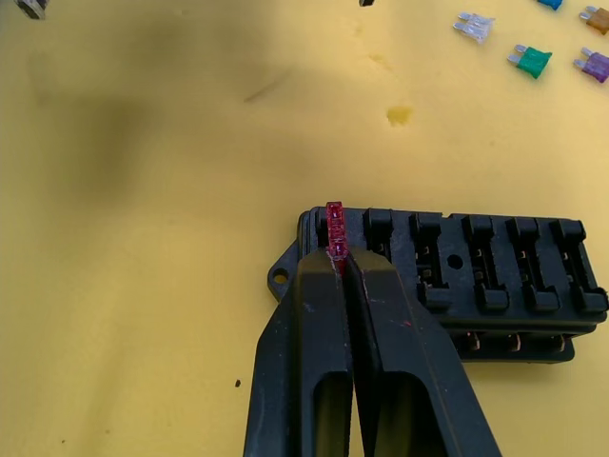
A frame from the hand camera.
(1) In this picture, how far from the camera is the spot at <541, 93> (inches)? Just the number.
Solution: 7.1
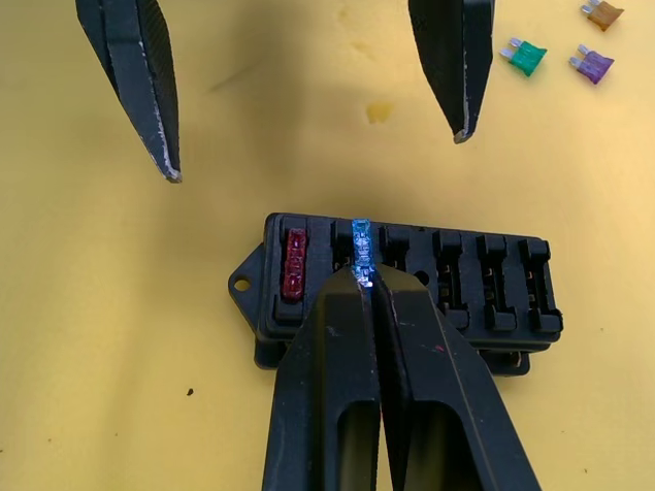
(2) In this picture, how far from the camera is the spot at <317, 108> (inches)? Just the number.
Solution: 6.4
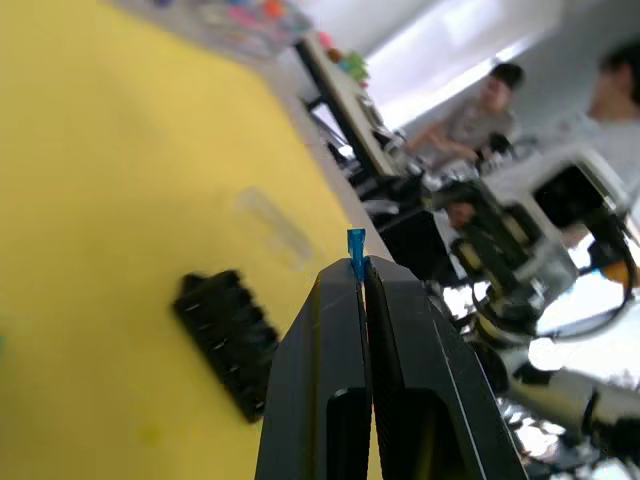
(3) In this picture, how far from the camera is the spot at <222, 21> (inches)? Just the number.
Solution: 22.6
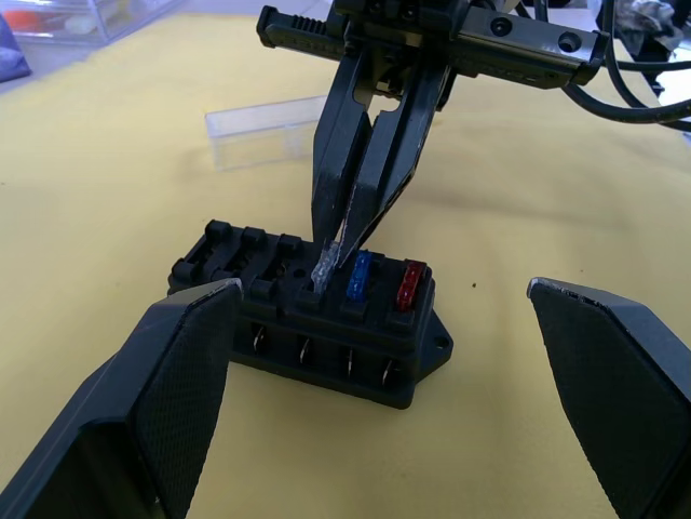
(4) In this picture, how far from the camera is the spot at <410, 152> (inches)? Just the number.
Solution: 5.6
